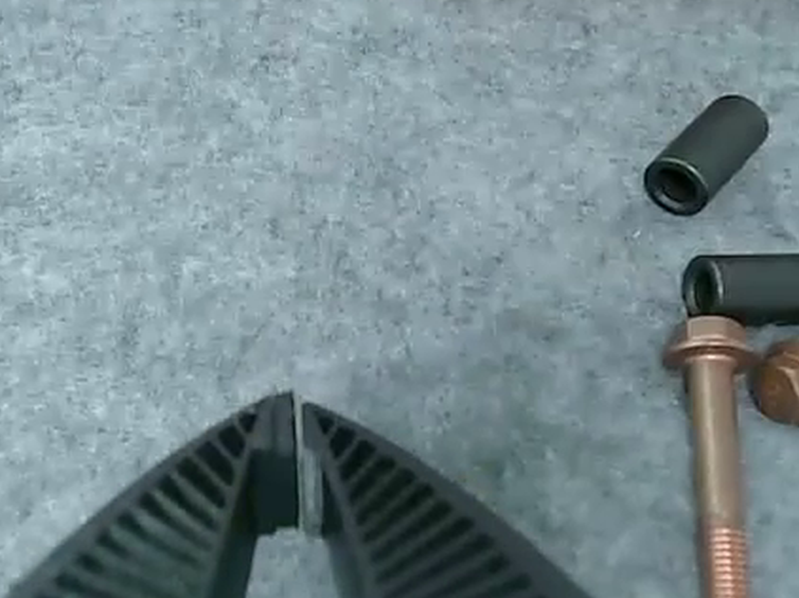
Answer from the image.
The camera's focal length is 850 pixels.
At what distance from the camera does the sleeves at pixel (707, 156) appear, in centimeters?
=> 22.2 cm or so.
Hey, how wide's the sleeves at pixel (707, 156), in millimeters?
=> That'd be about 18 mm.
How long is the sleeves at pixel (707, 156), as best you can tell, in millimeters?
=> 38 mm, roughly.
